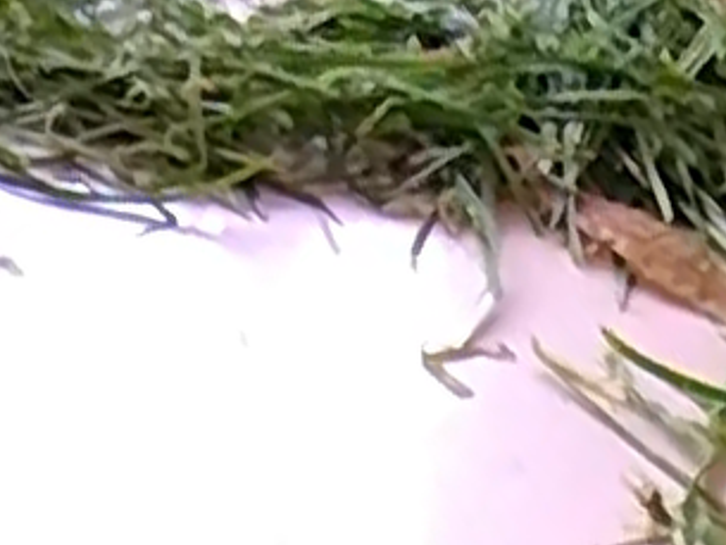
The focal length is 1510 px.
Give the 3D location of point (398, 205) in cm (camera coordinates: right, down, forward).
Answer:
(1.8, -3.3, 74.6)

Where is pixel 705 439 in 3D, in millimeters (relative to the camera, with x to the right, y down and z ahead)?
(127, 62, 563)

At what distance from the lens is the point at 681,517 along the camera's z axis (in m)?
0.512

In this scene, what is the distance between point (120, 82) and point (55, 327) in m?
0.173

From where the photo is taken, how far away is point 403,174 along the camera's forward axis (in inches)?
30.50

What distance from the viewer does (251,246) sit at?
71.0 centimetres

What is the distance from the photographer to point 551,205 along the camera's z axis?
28.92 inches

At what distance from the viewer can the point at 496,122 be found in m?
0.775

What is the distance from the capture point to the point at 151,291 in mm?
680

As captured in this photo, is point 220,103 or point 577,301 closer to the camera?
point 577,301

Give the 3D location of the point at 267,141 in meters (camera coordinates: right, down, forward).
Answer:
(-0.049, -0.067, 0.773)

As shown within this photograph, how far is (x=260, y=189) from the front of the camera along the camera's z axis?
739mm

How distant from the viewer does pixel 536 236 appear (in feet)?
2.359

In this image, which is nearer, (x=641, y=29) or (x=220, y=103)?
(x=220, y=103)

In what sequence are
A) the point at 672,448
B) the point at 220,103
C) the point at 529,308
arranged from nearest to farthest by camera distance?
the point at 672,448
the point at 529,308
the point at 220,103

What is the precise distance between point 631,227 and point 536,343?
0.124 meters

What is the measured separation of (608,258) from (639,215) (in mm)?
43

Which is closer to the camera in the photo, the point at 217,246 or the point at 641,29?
the point at 217,246

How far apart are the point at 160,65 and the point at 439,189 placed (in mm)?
182

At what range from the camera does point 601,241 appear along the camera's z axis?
2.339ft

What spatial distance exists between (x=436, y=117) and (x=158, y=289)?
191mm

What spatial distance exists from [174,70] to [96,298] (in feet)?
0.630

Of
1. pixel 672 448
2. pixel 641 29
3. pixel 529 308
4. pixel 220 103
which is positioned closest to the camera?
pixel 672 448
